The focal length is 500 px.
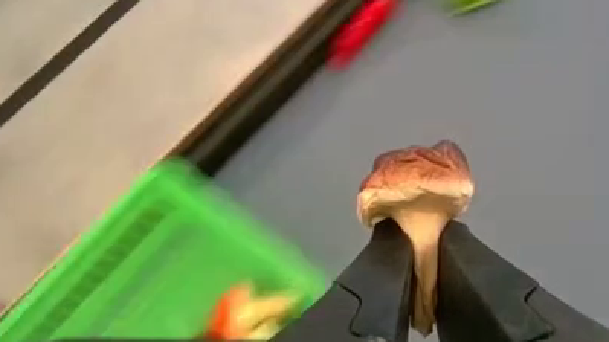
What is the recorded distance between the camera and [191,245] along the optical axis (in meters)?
0.269

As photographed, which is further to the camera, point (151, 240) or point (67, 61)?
point (67, 61)

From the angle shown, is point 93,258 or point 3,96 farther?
point 3,96

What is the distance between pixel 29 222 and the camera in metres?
1.351

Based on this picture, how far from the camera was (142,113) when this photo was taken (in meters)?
1.381

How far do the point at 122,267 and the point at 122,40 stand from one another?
1.400 metres

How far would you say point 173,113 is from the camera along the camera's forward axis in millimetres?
1353

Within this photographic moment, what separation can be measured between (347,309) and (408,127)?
0.214 meters

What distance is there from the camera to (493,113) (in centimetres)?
25.7

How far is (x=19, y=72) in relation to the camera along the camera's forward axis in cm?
159.4

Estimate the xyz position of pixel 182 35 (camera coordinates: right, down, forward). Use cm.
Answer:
(-33.7, -38.2, 144.9)

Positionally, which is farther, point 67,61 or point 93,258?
point 67,61

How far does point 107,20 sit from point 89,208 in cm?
61.4

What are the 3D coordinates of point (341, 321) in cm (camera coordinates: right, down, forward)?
(0.5, 1.9, 6.3)

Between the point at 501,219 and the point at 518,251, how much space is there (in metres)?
0.018

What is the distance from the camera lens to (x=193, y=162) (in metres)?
0.284

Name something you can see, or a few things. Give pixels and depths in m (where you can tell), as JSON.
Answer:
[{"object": "small tan-capped toy mushroom", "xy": [415, 190], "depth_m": 0.095}, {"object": "bright green plastic mesh basket", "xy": [116, 290]}]

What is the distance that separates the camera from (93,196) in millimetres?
1326
